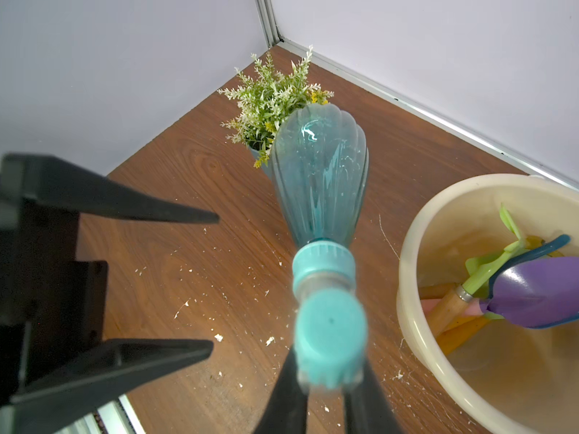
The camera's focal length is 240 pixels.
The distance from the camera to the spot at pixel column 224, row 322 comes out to 40.8 cm.
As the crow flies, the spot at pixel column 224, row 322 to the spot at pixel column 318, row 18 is 62.5 cm.
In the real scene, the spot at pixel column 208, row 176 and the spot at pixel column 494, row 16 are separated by 56.0 cm, point to point.
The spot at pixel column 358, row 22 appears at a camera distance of 48.5 cm.
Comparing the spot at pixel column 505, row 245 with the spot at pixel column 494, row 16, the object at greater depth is the spot at pixel column 494, row 16.
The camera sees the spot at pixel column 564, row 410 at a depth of 19.1 cm.
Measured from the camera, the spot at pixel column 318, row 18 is 55.3 cm away.
